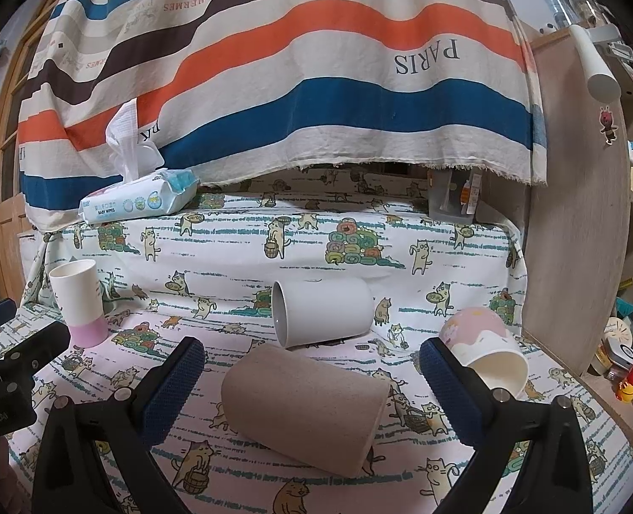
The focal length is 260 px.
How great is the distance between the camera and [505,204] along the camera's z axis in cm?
37.5

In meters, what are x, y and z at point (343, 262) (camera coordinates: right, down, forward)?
(0.034, 0.007, 0.336)

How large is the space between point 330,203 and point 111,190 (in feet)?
1.21

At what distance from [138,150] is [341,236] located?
14.00 inches

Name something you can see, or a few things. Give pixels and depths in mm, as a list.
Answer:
- brown cup [304, 410]: 134 mm

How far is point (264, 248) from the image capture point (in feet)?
1.08

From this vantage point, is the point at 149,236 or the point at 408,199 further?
the point at 408,199

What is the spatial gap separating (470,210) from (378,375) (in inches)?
10.30

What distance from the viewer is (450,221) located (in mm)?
340

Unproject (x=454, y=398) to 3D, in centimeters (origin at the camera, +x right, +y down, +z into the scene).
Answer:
(4.7, 4.8, 7.0)

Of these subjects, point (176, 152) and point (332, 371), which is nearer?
point (332, 371)

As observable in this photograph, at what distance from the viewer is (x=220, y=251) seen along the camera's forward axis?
1.087ft

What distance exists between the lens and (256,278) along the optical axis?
1.114 ft

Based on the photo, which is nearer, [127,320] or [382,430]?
[382,430]

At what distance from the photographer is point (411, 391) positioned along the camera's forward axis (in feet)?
0.72

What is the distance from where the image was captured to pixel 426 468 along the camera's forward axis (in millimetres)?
132

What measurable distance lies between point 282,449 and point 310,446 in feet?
0.09

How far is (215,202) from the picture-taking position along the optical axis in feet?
1.38
